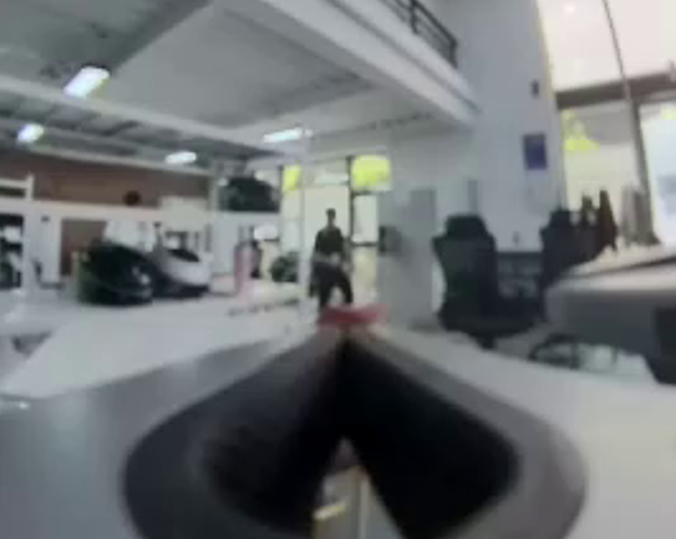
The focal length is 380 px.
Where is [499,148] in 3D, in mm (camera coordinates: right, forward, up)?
(1976, 4270, 1375)

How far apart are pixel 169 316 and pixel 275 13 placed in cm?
173.2

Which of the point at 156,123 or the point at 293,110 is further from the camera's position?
the point at 293,110

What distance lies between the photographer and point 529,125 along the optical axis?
4021 mm

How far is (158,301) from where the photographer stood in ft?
5.748

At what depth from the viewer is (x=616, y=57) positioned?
336.1cm

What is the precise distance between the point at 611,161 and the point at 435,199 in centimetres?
210.9

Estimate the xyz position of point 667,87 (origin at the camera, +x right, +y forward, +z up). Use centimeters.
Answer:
(371.4, 313.6, 172.2)

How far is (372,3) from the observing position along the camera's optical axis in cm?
240.8

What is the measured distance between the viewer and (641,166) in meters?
3.498

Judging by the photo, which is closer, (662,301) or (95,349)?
(662,301)

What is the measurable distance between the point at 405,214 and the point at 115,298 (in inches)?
147.54

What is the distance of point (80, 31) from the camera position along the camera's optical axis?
2243mm

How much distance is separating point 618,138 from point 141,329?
4.740 meters

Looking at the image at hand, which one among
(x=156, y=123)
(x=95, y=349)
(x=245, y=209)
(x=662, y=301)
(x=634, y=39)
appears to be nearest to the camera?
(x=662, y=301)

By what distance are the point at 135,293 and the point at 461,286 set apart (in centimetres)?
206.0

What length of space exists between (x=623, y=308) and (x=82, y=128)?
2251mm

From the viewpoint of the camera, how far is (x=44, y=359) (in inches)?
33.15

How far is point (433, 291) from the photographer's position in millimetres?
4623

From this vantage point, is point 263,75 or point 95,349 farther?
point 263,75

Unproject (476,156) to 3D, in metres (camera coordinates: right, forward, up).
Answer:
(1.729, 4.431, 1.327)

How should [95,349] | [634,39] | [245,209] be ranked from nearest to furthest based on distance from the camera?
[95,349] < [245,209] < [634,39]

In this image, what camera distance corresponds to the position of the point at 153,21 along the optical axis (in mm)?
2229
